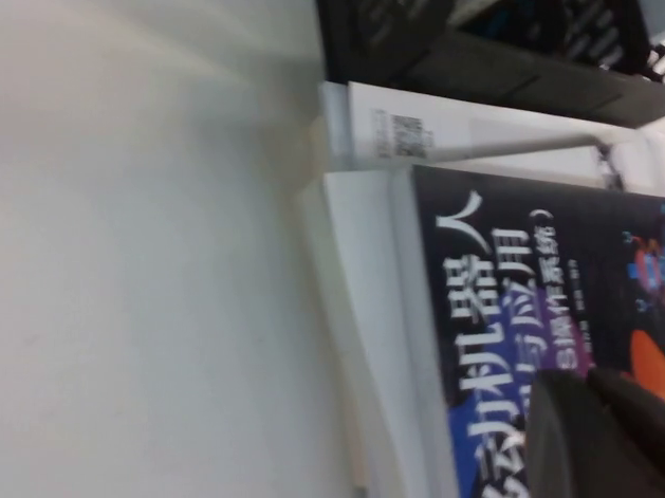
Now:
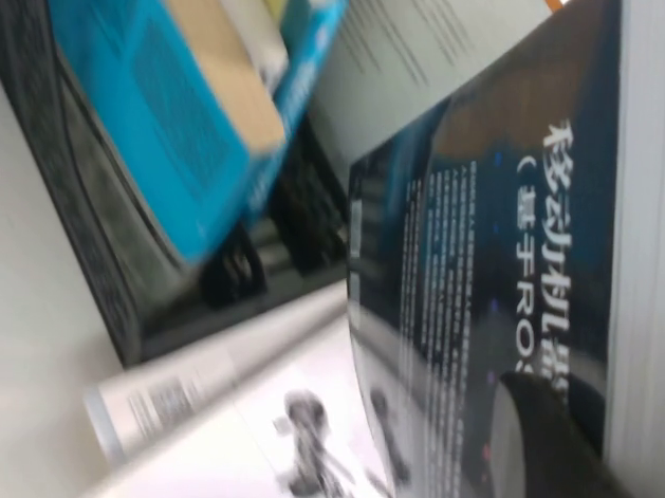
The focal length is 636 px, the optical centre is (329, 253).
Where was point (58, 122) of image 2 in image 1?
out of view
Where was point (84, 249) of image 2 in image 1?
out of view
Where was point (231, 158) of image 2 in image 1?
out of view
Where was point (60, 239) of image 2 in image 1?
out of view
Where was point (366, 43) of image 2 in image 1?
out of view
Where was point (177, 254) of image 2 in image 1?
out of view
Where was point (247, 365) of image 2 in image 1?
[485, 146]
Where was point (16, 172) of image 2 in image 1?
out of view
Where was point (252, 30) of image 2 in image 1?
out of view
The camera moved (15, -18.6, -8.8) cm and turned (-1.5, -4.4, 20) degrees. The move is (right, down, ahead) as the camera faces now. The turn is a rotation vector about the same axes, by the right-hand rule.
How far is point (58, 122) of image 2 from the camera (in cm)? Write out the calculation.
Match in image 1: out of view, so can't triangulate
Depth by eye: about 39.0 cm
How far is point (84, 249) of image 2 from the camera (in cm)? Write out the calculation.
Match in image 1: out of view, so can't triangulate
Depth by eye: about 46.4 cm
